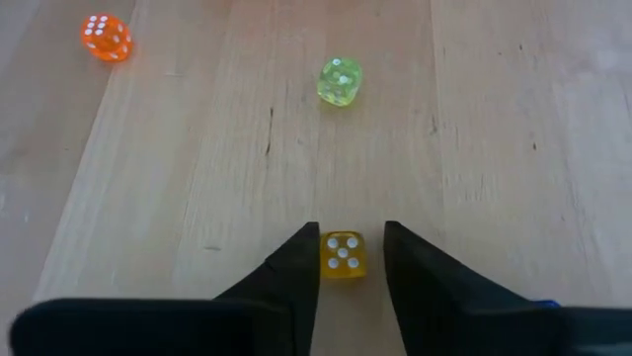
Input: What is the depth value of the small yellow die at (344, 254)? Use a full sentence.
Output: From where the picture was taken, the small yellow die at (344, 254) is about 0.101m away.
Input: What depth would a depth sensor at the camera report for the spot at (36, 199)? Use a full sentence.
Output: From where the picture was taken, the spot at (36, 199) is about 0.115m away.
Input: From this vantage point, how far off is the spot at (520, 78)? Use a full sentence.
Output: The spot at (520, 78) has a depth from the camera of 0.125m.
Input: Report the point-to-point distance between the spot at (36, 199) and the small yellow die at (344, 254). Use a full sentence.
Output: The direct distance between the spot at (36, 199) and the small yellow die at (344, 254) works out to 0.113m.
Input: i need the depth for the spot at (409, 243)
Use a full sentence.
Output: The estimated depth of the spot at (409, 243) from the camera is 0.087m.
Input: Tell me the distance between the camera and the spot at (493, 184). Use a full sentence.
Output: In this image, the depth of the spot at (493, 184) is roughly 0.113m.
